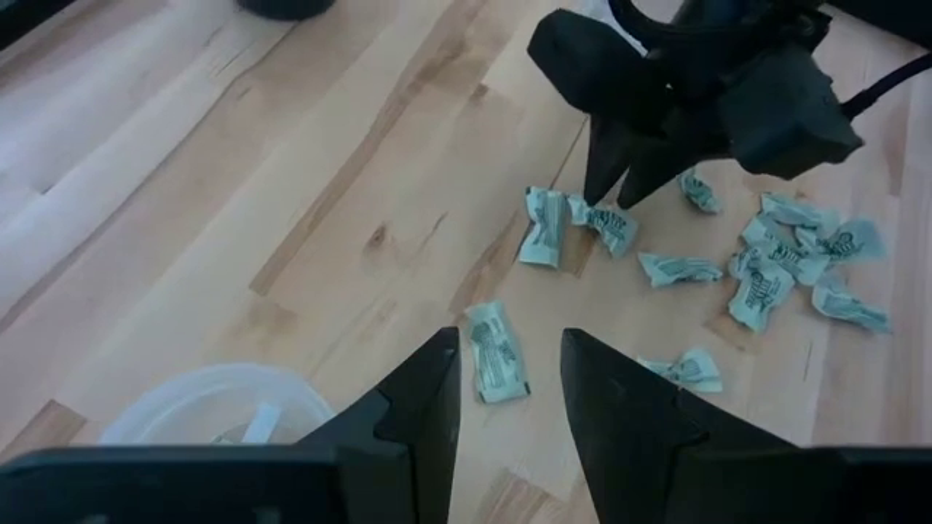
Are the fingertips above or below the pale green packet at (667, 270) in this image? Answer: In the image, the fingertips are below the pale green packet at (667, 270).
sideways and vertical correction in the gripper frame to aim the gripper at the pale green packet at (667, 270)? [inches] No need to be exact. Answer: Move the gripper 5 inches right and 2 inches down.
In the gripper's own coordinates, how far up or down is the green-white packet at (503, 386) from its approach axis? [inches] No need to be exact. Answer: The gripper should go 4 inches down.
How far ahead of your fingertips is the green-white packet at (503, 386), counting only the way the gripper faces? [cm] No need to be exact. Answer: About 14 centimeters.
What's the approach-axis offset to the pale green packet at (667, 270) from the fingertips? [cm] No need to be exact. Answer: 20 centimeters ahead.
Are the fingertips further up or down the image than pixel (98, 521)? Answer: In the image, the fingertips appear further up.
